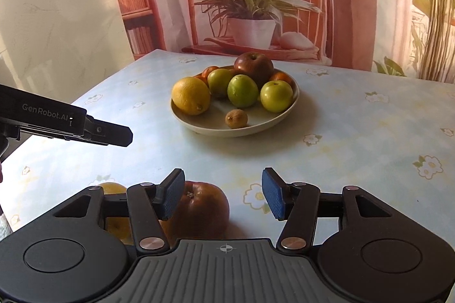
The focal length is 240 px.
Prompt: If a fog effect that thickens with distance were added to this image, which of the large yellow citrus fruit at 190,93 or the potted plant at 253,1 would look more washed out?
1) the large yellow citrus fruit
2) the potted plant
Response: 2) the potted plant

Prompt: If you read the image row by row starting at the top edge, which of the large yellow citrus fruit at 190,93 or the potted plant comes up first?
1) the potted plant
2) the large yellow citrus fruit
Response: 1) the potted plant

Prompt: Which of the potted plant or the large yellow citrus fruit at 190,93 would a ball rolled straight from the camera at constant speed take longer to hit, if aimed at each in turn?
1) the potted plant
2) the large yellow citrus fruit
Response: 1) the potted plant

